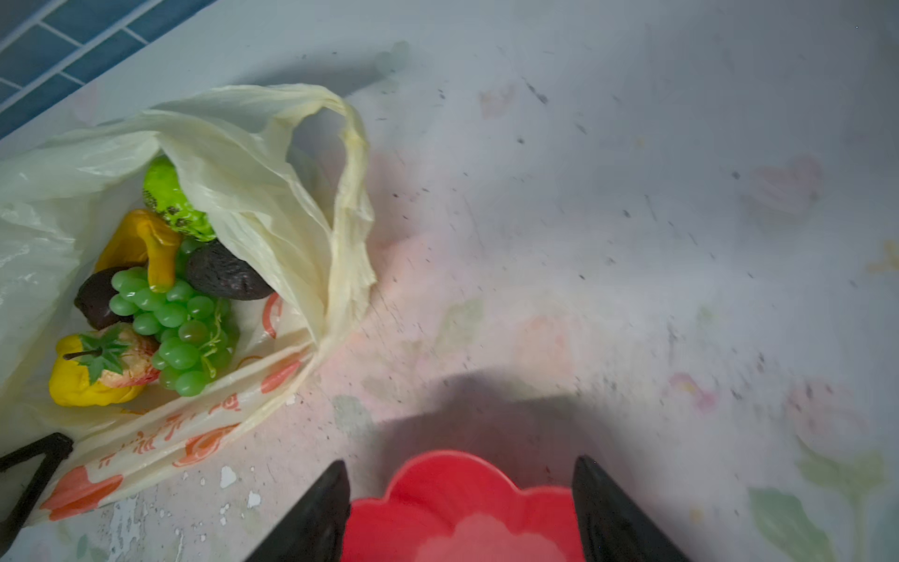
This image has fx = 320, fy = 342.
teleop check: sideways distance from claw to the lemon at pixel (x=82, y=384) in centimetres? Answer: 32.2 cm left
Need to know: does aligning with the dark avocado at pixel (x=224, y=272) require a leftward move of the jaws? Yes or no? Answer: Yes
What's the approach-axis offset to the dark avocado at pixel (x=224, y=272) from the fingertips in centimetres? Answer: About 17.0 cm
